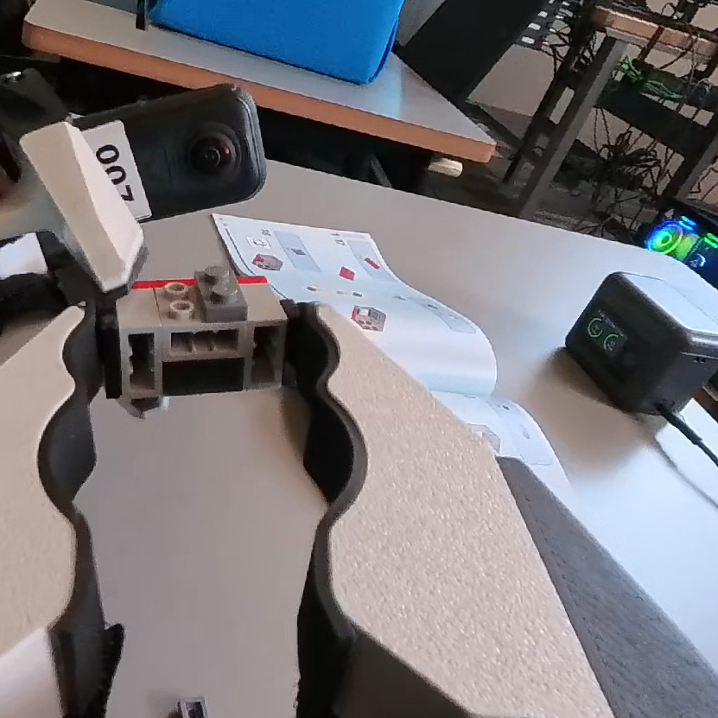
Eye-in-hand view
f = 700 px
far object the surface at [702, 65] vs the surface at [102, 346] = surface at [702, 65]
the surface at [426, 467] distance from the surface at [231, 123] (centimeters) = 21.1
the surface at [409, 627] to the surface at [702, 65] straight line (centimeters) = 313.2
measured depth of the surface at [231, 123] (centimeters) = 26.9
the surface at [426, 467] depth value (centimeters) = 9.7
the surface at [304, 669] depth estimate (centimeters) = 21.1
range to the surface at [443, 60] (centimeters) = 155.3
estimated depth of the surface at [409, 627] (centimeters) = 7.4
